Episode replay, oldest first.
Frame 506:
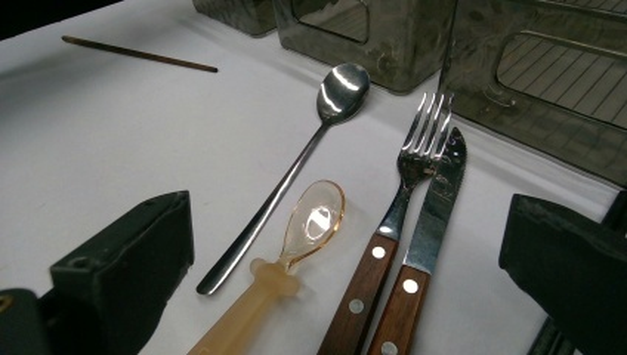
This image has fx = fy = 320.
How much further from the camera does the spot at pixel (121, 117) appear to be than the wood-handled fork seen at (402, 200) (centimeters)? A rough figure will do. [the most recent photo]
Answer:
roughly 10 centimetres
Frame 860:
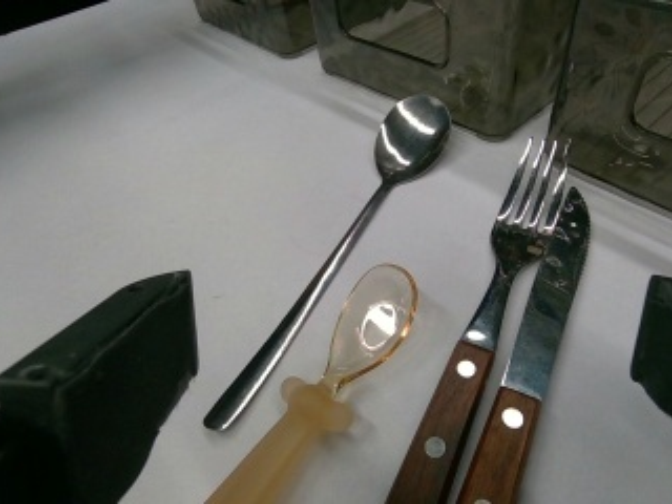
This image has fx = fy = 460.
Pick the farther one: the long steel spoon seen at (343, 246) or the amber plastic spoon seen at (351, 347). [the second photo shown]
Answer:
the long steel spoon
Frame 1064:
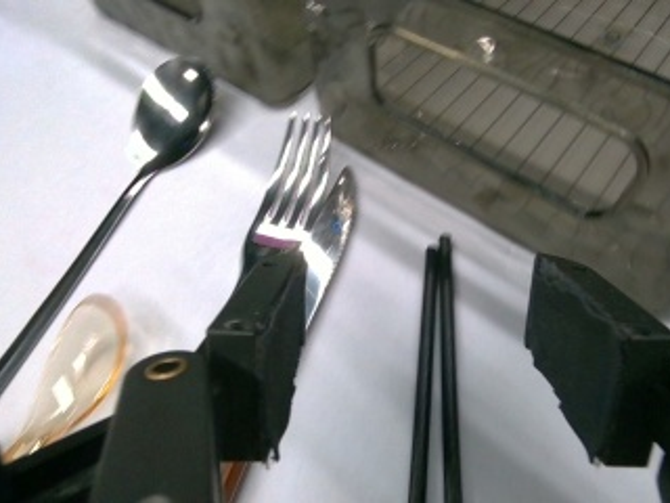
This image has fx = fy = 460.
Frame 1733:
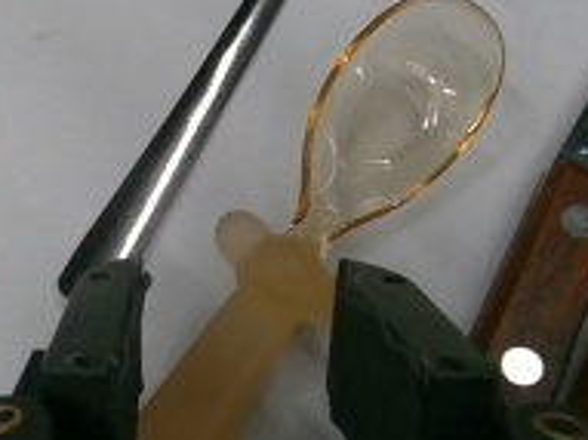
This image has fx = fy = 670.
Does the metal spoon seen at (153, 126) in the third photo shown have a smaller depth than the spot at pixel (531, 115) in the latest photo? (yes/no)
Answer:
no
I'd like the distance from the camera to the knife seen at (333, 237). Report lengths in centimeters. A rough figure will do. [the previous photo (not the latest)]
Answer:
roughly 16 centimetres
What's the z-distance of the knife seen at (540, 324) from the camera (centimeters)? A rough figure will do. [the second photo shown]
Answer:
roughly 15 centimetres
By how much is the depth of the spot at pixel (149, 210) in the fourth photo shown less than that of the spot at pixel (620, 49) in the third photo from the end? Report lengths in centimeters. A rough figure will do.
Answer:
4 centimetres
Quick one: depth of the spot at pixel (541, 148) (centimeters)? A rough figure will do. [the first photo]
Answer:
roughly 18 centimetres
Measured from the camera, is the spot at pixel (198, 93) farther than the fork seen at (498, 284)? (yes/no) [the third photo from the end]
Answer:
yes
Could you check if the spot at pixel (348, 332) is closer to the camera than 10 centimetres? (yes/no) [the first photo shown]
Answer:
no
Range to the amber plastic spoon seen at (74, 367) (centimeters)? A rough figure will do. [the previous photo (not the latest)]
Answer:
roughly 15 centimetres
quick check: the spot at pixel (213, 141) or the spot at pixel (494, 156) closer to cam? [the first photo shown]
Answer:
the spot at pixel (494, 156)
